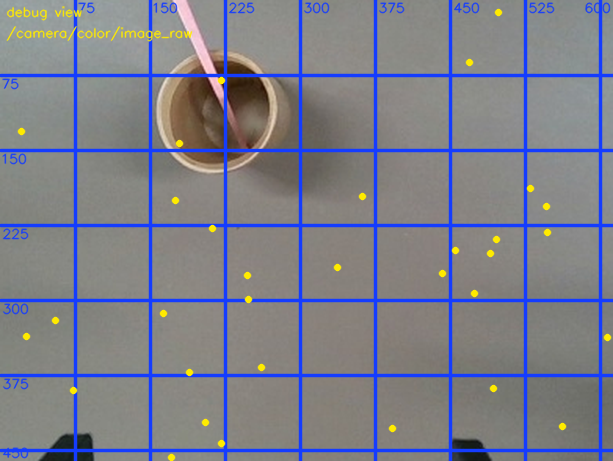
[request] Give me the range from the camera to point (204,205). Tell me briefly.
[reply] About 55.1 cm.
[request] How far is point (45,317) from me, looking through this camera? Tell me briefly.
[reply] Somewhere near 57.9 cm.
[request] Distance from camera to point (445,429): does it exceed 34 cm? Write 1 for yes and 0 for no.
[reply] 1
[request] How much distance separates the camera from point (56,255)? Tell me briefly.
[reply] Depth: 56.7 cm.
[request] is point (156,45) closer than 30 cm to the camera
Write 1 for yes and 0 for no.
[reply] 0
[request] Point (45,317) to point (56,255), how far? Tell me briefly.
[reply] Just about 6.3 cm.
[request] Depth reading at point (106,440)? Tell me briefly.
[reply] It's roughly 60.1 cm from the lens.
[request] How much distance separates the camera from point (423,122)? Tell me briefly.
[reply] I'd estimate 52.8 cm.
